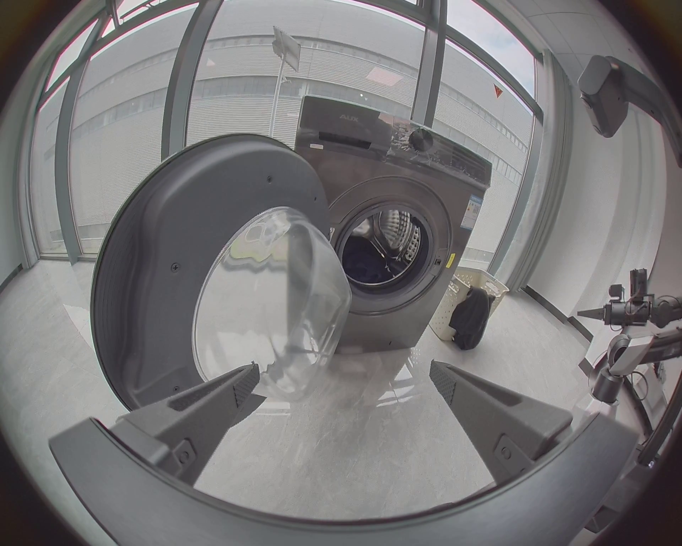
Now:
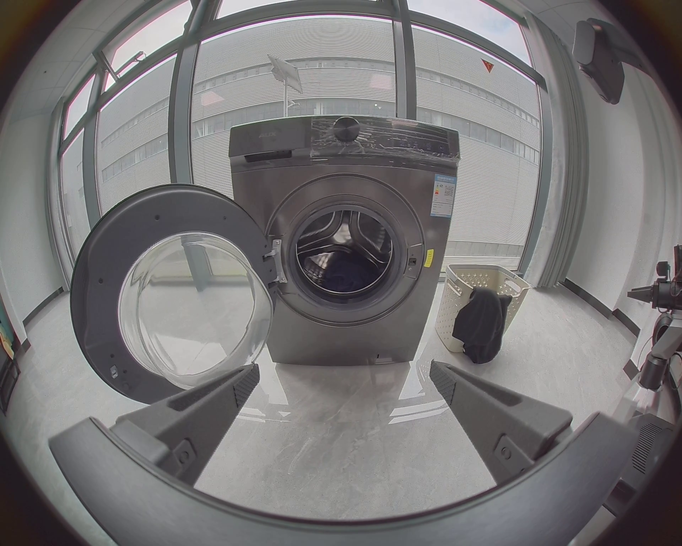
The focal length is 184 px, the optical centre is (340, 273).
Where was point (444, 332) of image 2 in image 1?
[437, 323]
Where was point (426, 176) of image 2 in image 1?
[465, 194]
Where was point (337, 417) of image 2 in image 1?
[361, 401]
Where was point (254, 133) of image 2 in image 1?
[333, 112]
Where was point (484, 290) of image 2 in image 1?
[479, 290]
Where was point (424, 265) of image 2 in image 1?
[445, 266]
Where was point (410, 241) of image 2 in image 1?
[440, 245]
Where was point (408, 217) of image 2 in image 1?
[444, 224]
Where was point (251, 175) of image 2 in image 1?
[321, 154]
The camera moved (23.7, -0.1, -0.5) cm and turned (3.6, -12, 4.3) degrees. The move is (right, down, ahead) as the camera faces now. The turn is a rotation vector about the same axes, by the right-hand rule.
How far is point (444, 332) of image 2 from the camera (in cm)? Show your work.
Same point in image 1: (437, 323)
Lens distortion: too large to triangulate
Depth: about 78.2 cm
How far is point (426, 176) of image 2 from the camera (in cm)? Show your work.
Same point in image 1: (465, 194)
Lens distortion: too large to triangulate
Depth: about 40.3 cm
